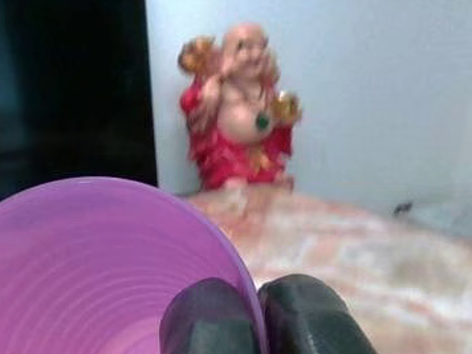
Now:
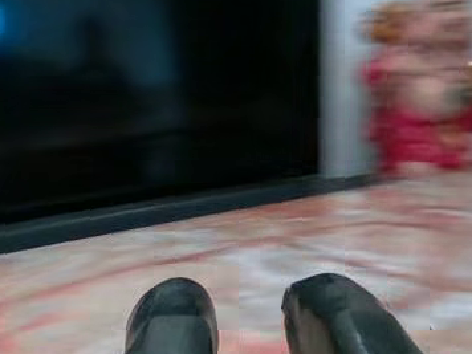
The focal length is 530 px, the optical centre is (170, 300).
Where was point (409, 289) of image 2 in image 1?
hidden
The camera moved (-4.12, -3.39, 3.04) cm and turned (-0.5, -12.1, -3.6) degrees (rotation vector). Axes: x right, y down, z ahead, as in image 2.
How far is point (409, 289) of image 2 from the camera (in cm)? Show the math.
Same point in image 1: hidden, so can't triangulate
Depth by eye ~ 47.5 cm
